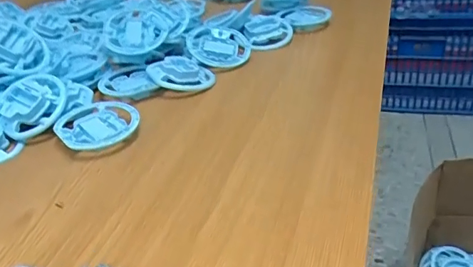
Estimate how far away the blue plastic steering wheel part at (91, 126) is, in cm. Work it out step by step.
Edges: (57, 137), (139, 112)
Actual size ≈ 10.9 cm
Size in pixels = √((139 − 57)² + (137 − 112)²) = 86 px
Focal length ≈ 470 px
Depth = focal length × actual size ÷ size in pixels = 470 × 10.9 ÷ 86 = 59.6 cm
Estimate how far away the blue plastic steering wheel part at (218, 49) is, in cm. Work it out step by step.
Edges: (185, 42), (251, 51)
Actual size ≈ 10.9 cm
Size in pixels = √((251 − 185)² + (51 − 42)²) = 67 px
Depth = focal length × actual size ÷ size in pixels = 470 × 10.9 ÷ 67 = 76.5 cm
